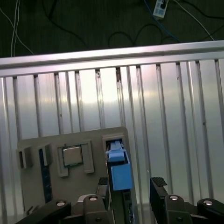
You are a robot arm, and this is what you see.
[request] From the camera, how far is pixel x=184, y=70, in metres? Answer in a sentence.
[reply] I'd say 0.365m.
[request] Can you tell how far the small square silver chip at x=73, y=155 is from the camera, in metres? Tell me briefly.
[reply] 0.339m.
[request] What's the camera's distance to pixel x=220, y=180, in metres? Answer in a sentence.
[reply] It's roughly 0.355m from the lens.
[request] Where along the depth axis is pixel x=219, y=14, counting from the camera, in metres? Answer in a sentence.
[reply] I'd estimate 1.234m.
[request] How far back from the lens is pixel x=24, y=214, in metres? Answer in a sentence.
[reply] The depth is 0.343m.
